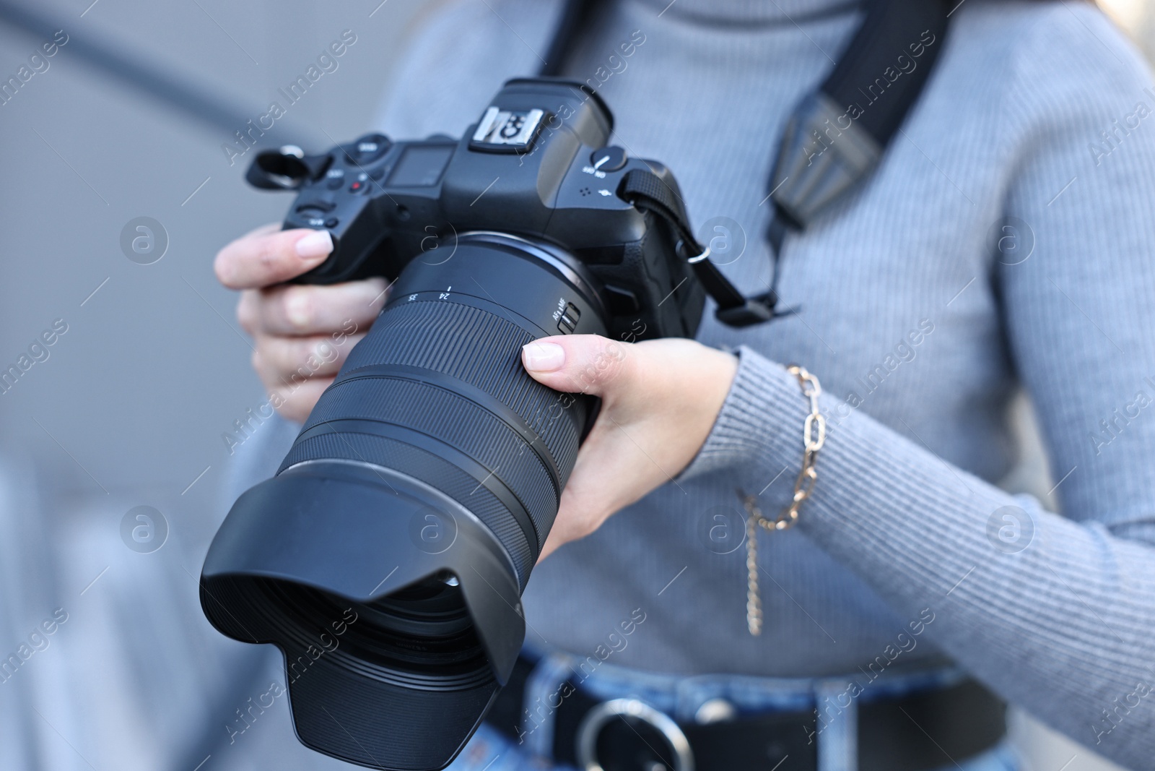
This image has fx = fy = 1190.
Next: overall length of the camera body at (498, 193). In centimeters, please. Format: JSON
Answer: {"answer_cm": 13.1}
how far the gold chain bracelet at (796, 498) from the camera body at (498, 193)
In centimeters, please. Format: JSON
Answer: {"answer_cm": 13.4}
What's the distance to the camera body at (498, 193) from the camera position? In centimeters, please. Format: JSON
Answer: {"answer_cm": 35.5}
